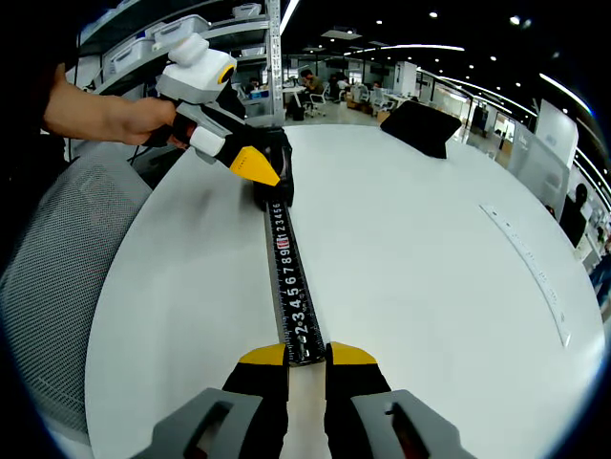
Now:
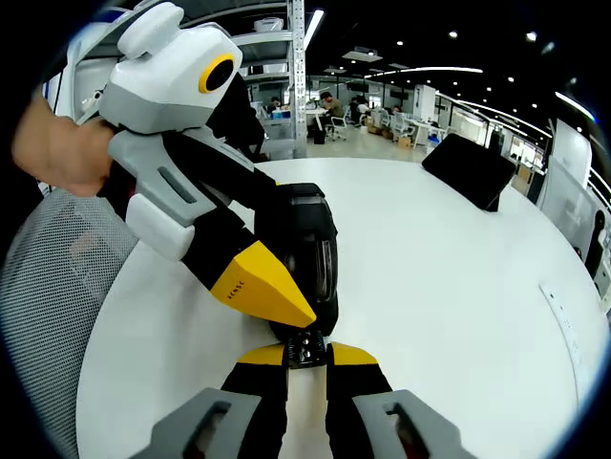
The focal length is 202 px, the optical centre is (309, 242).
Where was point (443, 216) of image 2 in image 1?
[389, 158]
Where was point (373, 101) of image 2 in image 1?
[353, 78]
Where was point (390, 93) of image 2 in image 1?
[371, 69]
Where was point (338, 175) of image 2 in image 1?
[306, 139]
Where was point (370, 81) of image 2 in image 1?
[350, 58]
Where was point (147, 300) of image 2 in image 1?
[165, 219]
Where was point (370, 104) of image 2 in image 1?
[350, 80]
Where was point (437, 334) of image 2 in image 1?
[370, 215]
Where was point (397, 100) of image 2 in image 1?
[377, 76]
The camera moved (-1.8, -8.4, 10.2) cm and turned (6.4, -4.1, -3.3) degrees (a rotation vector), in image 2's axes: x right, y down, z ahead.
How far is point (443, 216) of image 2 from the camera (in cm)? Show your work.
In image 1: (389, 158)
Lens distortion: too large to triangulate
Depth ~ 29.1 cm
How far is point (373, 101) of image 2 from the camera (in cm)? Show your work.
In image 1: (353, 78)
Lens distortion: too large to triangulate
Depth ~ 482.1 cm
